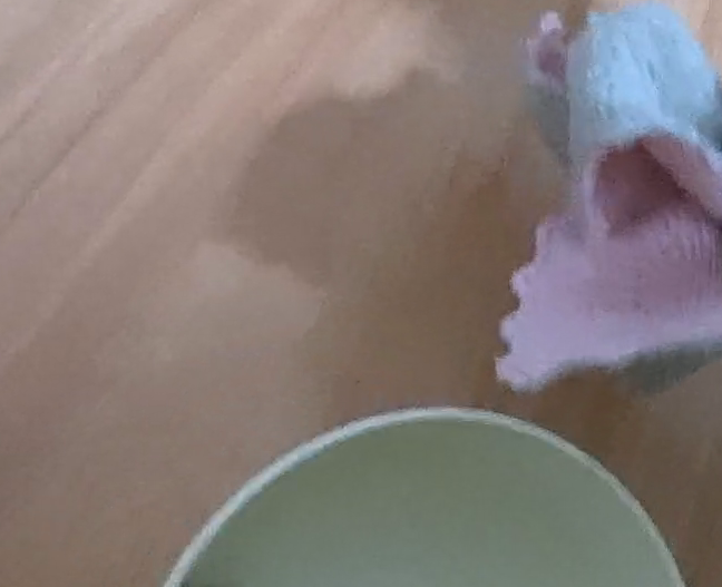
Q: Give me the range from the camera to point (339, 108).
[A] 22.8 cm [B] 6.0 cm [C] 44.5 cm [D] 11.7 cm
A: A
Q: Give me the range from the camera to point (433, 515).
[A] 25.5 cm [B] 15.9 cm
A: B
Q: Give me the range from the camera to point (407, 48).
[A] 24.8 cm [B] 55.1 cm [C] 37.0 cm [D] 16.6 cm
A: A
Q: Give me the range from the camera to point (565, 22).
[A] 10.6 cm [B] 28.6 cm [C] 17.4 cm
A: B
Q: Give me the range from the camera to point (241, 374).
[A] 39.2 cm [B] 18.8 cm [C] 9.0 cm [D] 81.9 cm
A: B
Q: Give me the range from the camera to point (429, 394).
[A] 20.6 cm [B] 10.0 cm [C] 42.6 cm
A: A
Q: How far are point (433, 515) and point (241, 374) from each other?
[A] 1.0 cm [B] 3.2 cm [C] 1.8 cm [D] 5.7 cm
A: D
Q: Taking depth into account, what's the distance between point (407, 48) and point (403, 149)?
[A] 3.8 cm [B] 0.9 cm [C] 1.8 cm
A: A
